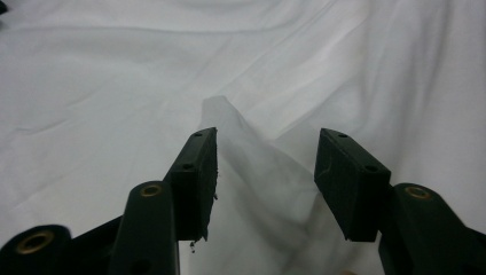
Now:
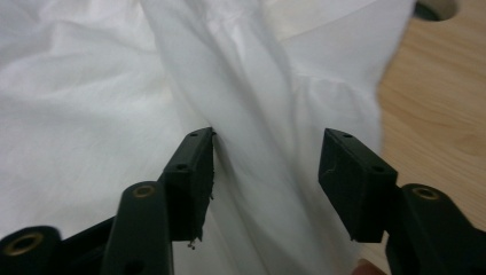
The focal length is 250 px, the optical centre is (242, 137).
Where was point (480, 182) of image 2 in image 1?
out of view
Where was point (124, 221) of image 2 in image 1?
on the gripper
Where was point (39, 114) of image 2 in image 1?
out of view
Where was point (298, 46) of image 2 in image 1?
out of view
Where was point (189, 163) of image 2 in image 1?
on the gripper
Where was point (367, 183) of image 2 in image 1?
on the gripper
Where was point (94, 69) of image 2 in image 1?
out of view
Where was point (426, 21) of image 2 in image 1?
out of view
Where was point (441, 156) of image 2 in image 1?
out of view
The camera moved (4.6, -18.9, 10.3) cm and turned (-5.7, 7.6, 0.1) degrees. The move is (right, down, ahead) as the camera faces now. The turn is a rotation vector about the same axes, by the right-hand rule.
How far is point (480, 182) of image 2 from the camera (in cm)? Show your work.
Same point in image 1: out of view, so can't triangulate
Depth: about 13.0 cm
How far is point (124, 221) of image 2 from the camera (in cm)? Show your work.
Same point in image 1: it moves with the camera, so can't triangulate
Depth: about 5.7 cm
